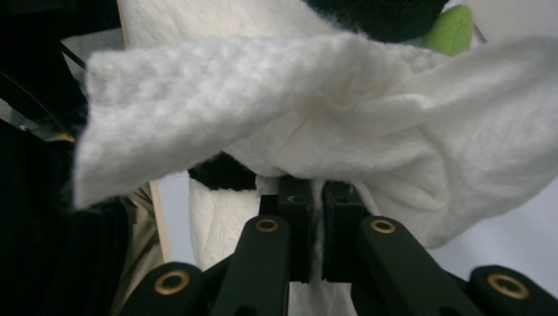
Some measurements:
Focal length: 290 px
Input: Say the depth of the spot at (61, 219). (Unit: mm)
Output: 302 millimetres.
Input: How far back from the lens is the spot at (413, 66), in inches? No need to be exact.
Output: 3 inches.
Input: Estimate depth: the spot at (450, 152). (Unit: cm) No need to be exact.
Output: 9 centimetres.
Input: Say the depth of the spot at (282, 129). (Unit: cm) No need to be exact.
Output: 9 centimetres.
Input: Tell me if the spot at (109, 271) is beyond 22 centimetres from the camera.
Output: Yes.
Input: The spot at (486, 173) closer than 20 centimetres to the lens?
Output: Yes.
